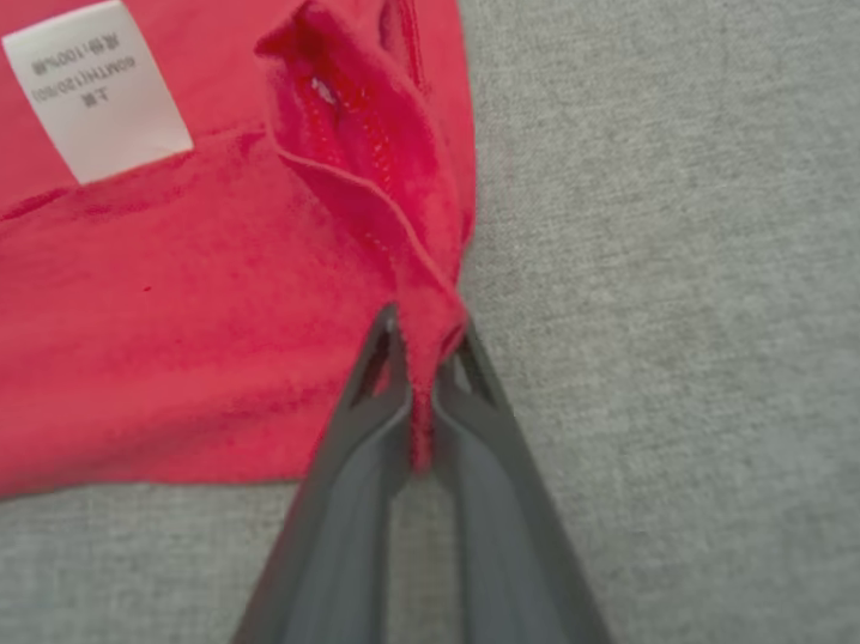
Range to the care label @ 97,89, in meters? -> Approx. 0.121 meters.
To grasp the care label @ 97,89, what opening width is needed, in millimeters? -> Approx. 26 millimeters.
